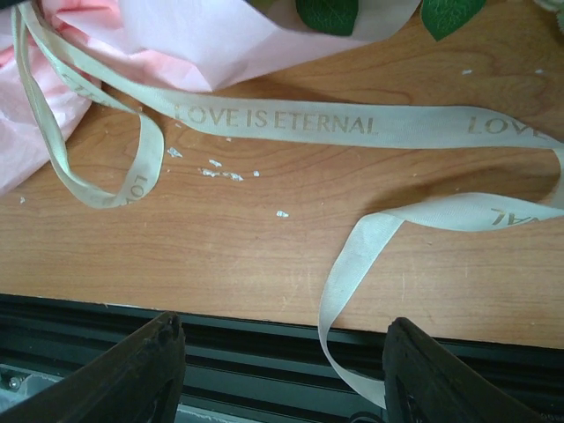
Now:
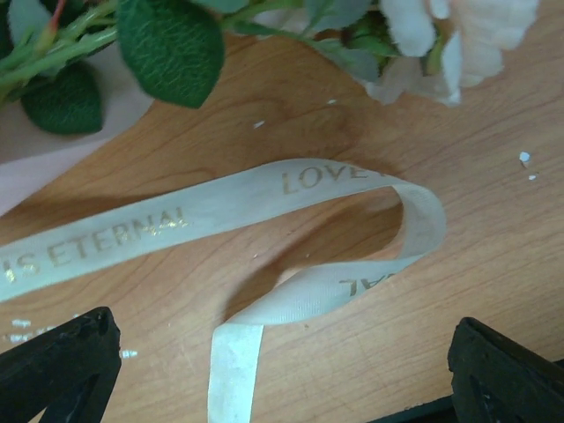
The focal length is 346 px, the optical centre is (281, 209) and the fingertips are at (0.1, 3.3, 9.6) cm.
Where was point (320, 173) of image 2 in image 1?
[506, 125]
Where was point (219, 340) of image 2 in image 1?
[362, 225]
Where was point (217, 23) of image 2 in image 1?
out of view
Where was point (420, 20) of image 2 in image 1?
out of view
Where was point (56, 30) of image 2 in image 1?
out of view
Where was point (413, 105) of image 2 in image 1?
out of view
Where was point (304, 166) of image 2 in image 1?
[493, 116]
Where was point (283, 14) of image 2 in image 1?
out of view
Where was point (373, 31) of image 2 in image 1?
out of view
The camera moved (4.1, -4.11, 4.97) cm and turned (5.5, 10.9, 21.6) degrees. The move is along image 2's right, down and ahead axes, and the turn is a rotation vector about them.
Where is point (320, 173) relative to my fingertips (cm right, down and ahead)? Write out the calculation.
Match in image 1: (506, 125)
Lens distortion: small
Without the rotation = (506, 125) rotated by (-5.5, -10.9, -21.6) degrees = (384, 108)
Disparity in y = 108 - 173 = -65 px
Pixels from centre = 108 - 209 = -101 px
Depth = (focal length * move down - pixels from centre * move ahead) / disparity = (346 * (-4.11) - (-101) * 4.97) / (-65) = (-1422.06 - (-501.97)) / (-65) = -920.09 / (-65) = 14.2 cm
Right of the camera = (x - centre x) * depth / focal length = (320 - 281) * 14.2 / 346 = 1.6 cm
Down from the camera = (y - centre y) * depth / focal length = (173 - 209) * 14.2 / 346 = -1.5 cm
From the fingertips = (right, down, depth) - fingertips = (1.6, -1.5, 14.2) - (0.1, 3.3, 9.6) = (1.5, -4.8, 4.6) cm
Would closing now pinch that exact spot? no
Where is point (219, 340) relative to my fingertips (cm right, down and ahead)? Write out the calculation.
Match in image 1: (362, 225)
Lens distortion: small
Without the rotation = (362, 225) rotated by (-5.5, -10.9, -21.6) degrees = (303, 239)
Disparity in y = 239 - 340 = -101 px
Pixels from centre = 239 - 209 = 30 px
Depth = (focal length * move down - pixels from centre * move ahead) / disparity = (346 * (-4.11) - 30 * 4.97) / (-101) = (-1422.06 - 149.1) / (-101) = -1571.16 / (-101) = 15.6 cm
Right of the camera = (x - centre x) * depth / focal length = (219 - 281) * 15.6 / 346 = -2.8 cm
Down from the camera = (y - centre y) * depth / focal length = (340 - 209) * 15.6 / 346 = 5.9 cm
From the fingertips = (right, down, depth) - fingertips = (-2.8, 5.9, 15.6) - (0.1, 3.3, 9.6) = (-2.9, 2.6, 6.0) cm
Would closing now pinch that exact spot? no
